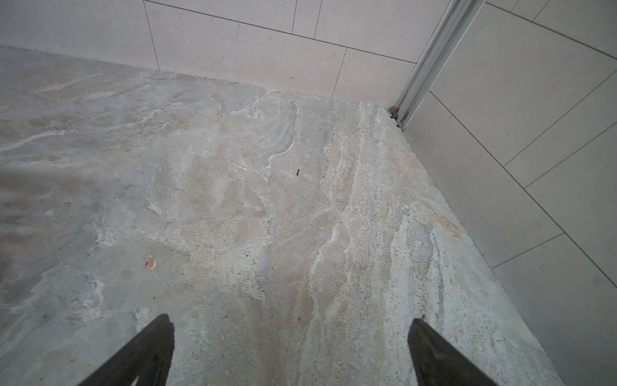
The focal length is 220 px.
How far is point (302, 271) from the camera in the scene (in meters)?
0.194

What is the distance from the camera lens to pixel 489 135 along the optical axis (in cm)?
30.2

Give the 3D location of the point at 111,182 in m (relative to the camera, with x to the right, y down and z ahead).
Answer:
(-0.187, -0.015, 0.212)

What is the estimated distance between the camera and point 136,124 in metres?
0.269

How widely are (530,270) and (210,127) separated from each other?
0.433m

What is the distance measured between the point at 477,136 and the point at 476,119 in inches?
0.96

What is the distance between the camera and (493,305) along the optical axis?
211 mm

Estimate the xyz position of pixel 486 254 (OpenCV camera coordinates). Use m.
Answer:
(0.260, 0.072, 0.304)

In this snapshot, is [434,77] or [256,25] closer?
[256,25]

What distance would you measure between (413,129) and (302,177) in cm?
29.5

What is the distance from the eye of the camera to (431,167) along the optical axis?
0.393 metres

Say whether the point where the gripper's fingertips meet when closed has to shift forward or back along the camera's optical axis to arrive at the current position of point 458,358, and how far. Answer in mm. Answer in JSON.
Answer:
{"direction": "back", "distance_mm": 21}

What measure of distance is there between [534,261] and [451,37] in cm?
33.0

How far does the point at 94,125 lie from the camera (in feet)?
0.831

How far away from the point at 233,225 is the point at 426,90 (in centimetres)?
41.2

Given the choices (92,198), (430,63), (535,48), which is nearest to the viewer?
(92,198)

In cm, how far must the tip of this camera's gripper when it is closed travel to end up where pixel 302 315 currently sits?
8.5

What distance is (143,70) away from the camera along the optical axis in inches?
13.69

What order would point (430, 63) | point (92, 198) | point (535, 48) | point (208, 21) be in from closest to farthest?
point (92, 198)
point (535, 48)
point (208, 21)
point (430, 63)

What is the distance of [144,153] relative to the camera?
0.243 metres

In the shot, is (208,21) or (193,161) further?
(208,21)

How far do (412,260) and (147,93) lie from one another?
405 millimetres

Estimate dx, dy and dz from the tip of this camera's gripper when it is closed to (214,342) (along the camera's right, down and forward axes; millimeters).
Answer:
(-62, 43, 56)

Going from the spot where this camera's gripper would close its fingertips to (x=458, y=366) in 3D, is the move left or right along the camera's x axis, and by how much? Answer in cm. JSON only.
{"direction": "right", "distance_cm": 5.2}

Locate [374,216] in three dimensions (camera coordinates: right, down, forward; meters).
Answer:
(0.085, 0.019, 0.252)

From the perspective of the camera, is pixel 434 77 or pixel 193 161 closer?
pixel 193 161

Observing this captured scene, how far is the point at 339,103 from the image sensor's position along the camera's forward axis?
41.2 cm
